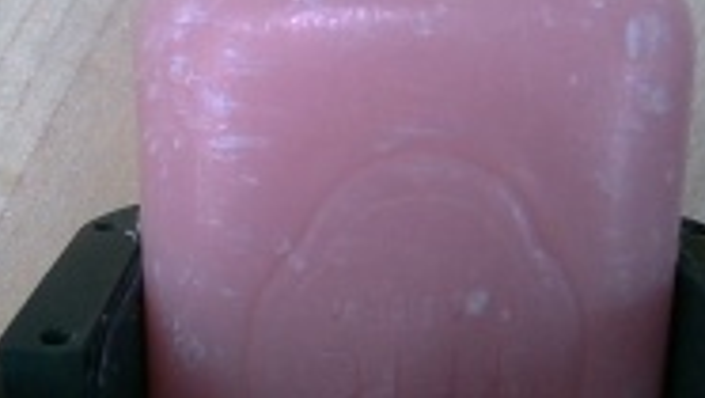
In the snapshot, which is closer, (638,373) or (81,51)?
(638,373)

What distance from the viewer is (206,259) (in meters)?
0.068

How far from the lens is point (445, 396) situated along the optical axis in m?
0.069

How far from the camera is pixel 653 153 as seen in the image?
2.74 inches

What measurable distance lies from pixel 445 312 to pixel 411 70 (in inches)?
0.78

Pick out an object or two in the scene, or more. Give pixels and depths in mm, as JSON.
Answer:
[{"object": "pink soap", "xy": [415, 312], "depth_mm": 68}]

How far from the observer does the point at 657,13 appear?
2.69 inches

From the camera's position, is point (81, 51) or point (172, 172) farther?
point (81, 51)

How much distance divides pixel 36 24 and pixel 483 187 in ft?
0.201

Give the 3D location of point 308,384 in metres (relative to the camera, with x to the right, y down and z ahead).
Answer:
(-0.004, 0.016, 0.069)

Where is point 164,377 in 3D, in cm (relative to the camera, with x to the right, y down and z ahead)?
(-1.7, 1.6, 7.1)

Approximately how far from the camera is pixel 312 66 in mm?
66

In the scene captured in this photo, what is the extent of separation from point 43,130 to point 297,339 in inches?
2.02

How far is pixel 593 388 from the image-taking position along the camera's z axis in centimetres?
7.1

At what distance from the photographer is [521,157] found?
0.068 meters

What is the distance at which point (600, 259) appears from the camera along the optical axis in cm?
7.0

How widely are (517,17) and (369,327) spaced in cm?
2.8
